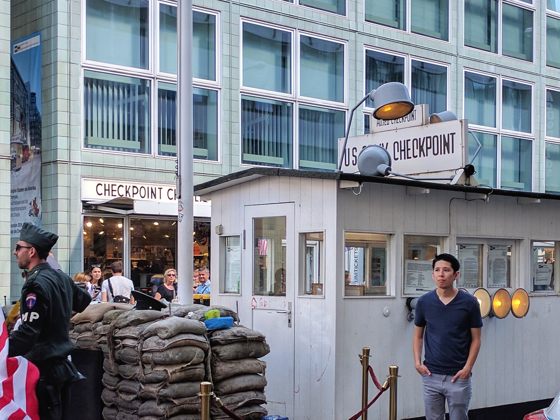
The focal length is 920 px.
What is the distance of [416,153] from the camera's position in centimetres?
982

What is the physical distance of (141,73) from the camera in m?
20.1

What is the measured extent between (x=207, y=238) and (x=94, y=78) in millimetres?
4299

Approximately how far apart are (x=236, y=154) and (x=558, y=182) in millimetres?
12783

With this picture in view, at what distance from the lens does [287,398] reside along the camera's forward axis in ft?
28.0

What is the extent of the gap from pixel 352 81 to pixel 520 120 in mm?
7274

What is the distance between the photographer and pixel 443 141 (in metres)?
9.49

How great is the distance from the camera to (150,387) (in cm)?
654

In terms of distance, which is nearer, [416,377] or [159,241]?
[416,377]

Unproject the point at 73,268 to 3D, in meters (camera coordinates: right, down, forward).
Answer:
(-4.19, 1.21, 19.00)

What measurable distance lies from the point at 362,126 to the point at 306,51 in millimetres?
2500

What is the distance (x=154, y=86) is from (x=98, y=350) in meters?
13.9

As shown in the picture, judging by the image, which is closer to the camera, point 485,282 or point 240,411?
point 240,411

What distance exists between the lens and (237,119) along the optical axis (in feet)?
69.8

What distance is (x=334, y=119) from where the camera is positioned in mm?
23412

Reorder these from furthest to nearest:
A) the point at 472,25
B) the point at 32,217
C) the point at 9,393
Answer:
the point at 472,25, the point at 32,217, the point at 9,393

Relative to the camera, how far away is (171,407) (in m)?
6.53

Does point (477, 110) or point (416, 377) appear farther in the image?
point (477, 110)

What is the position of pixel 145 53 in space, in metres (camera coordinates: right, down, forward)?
(-2.88, -3.35, 20.39)

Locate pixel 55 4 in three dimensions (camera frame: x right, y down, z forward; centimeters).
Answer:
(-450, -410, 1924)

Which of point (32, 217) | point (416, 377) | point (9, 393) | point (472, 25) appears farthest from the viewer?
point (472, 25)

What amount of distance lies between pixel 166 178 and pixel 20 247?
46.6ft

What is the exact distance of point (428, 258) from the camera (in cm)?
898
